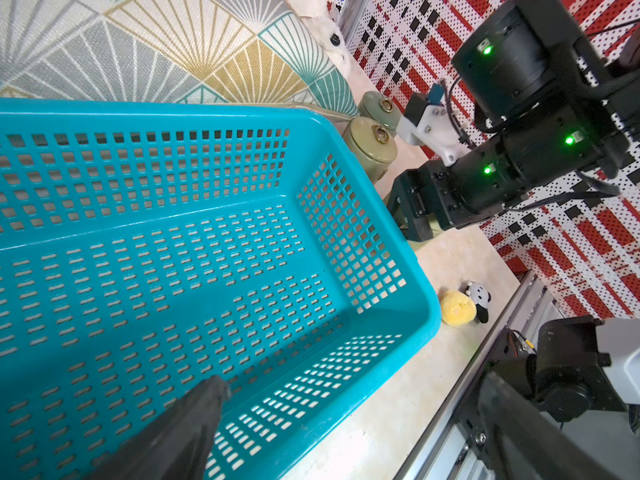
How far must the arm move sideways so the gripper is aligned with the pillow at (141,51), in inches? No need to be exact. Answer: Roughly 6 inches left for the pillow at (141,51).
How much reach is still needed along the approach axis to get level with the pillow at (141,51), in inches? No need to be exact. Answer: About 8 inches along the axis.
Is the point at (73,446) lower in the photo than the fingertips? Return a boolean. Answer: True.
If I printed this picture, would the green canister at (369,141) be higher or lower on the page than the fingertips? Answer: The green canister at (369,141) is higher in the picture.
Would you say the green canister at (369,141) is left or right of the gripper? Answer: Right, as far as I can tell.
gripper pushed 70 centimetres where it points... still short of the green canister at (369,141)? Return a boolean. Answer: false
